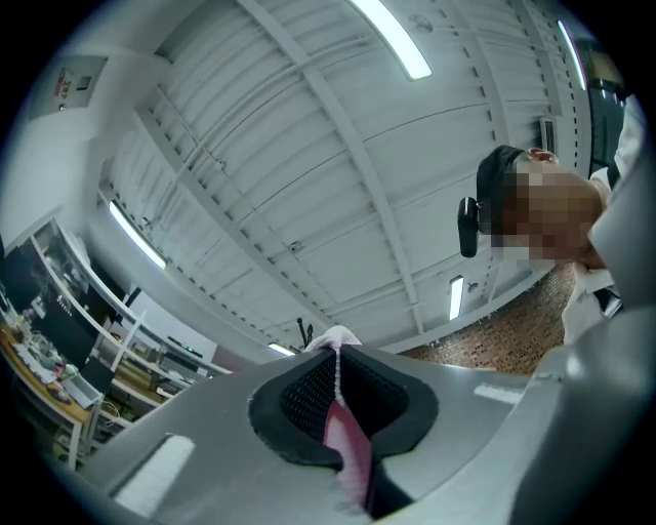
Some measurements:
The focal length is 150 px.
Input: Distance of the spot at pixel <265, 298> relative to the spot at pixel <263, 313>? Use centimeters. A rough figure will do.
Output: Just about 43 cm.
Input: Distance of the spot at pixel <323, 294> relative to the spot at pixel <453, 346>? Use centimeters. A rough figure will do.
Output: Just about 271 cm.
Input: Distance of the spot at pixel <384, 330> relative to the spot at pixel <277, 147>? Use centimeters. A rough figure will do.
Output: Just about 352 cm.
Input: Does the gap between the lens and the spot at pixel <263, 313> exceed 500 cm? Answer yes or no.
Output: No
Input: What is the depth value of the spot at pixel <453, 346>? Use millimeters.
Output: Maybe 2322 mm.
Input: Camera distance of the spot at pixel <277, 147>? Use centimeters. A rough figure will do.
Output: Roughly 111 cm.
